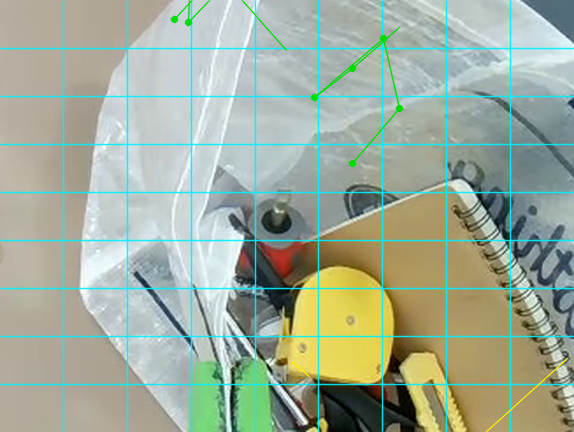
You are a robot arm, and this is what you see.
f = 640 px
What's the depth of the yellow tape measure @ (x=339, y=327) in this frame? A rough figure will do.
Around 12 in
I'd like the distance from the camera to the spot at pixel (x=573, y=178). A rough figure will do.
Around 9 in
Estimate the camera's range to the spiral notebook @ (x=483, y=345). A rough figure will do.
Around 12 in
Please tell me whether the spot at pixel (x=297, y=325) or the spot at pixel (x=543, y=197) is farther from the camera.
The spot at pixel (x=297, y=325)
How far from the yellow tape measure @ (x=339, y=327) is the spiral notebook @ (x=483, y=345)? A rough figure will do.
Around 3 in
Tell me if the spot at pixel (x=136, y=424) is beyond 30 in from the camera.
No
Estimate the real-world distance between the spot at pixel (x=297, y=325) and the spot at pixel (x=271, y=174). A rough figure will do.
Around 3 in
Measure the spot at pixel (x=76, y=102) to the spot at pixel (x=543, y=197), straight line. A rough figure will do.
Around 10 in
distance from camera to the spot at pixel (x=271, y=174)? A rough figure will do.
Around 12 in
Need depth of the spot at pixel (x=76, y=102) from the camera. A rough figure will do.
Around 14 in
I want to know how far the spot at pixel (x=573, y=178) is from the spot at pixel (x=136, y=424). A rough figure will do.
Around 11 in
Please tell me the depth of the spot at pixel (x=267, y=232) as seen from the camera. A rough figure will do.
Around 13 in
